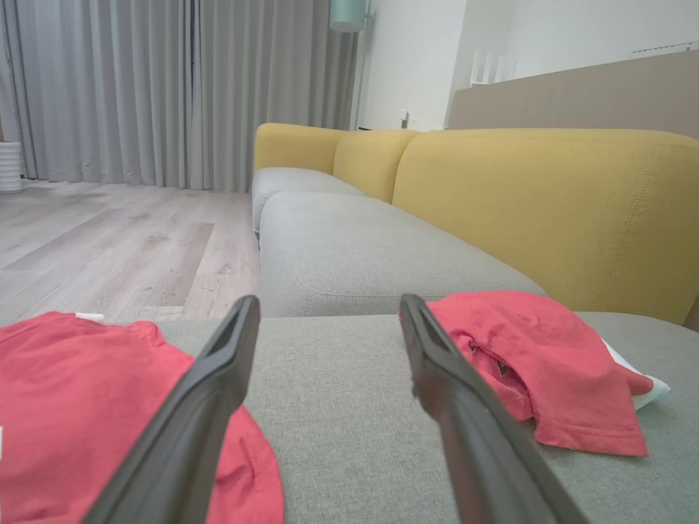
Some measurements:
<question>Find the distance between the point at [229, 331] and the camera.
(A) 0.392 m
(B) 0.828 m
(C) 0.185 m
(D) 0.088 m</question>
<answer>D</answer>
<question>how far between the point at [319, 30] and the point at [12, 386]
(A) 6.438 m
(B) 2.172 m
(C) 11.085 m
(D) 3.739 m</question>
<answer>D</answer>
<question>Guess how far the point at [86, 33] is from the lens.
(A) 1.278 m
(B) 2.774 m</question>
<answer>B</answer>
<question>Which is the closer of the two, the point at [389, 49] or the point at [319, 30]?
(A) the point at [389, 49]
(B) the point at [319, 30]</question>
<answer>A</answer>
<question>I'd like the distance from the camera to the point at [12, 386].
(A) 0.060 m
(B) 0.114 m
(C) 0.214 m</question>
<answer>C</answer>
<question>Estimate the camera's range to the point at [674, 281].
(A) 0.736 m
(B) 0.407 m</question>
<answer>A</answer>
